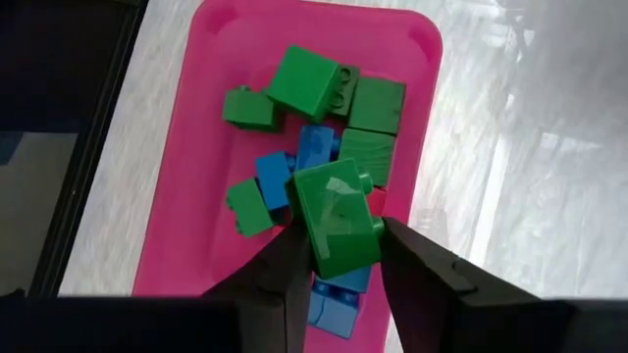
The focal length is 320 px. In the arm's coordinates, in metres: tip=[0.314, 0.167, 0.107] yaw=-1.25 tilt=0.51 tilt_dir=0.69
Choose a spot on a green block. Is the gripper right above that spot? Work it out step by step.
Green block: at (339, 216)
Where the gripper would land: (344, 231)
Gap right in the picture ≈ 0.000 m
Gap up in the picture ≈ 0.005 m
Picture right, in the arm's axes = (cos(yaw), sin(yaw)) = (cos(-1.25), sin(-1.25)) = (0.315, -0.949)
Picture up, in the arm's axes = (-sin(yaw), cos(yaw)) = (0.949, 0.315)
Move = gap right × picture right + gap up × picture up = 0.000 × (0.315, -0.949) + 0.005 × (0.949, 0.315) = (0.005, 0.002) m
Goal = tip + move = (0.314, 0.167) + (0.005, 0.002) = (0.319, 0.169) m
Distance to move = √(0.005² + 0.002²) = 0.005 m
Lined up (within 0.02 m)? 0.005 < 0.02, so yes
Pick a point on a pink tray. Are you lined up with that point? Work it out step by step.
Pink tray: at (197, 196)
Where the gripper would land: (344, 231)
Gap right in the picture ≈ -0.105 m
Gap up in the picture ≈ 0.016 m
Picture right, in the arm's axes = (cos(yaw), sin(yaw)) = (cos(-1.25), sin(-1.25)) = (0.315, -0.949)
Picture up, in the arm's axes = (-sin(yaw), cos(yaw)) = (0.949, 0.315)
Move = gap right × picture right + gap up × picture up = -0.105 × (0.315, -0.949) + 0.016 × (0.949, 0.315) = (-0.018, 0.105) m
Goal = tip + move = (0.314, 0.167) + (-0.018, 0.105) = (0.296, 0.272) m
Distance to move = √((-0.018)² + 0.105²) = 0.107 m
Lined up (within 0.02 m)? 0.107 ≥ 0.02, so no
